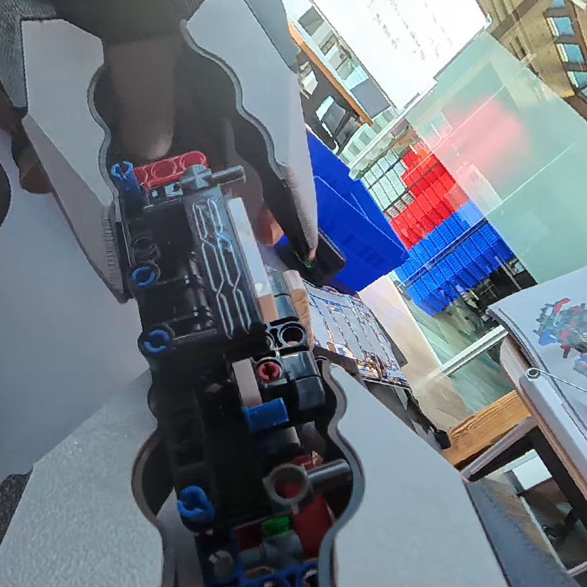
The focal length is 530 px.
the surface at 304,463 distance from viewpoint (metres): 0.106
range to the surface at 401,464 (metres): 0.093
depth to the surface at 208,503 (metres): 0.093
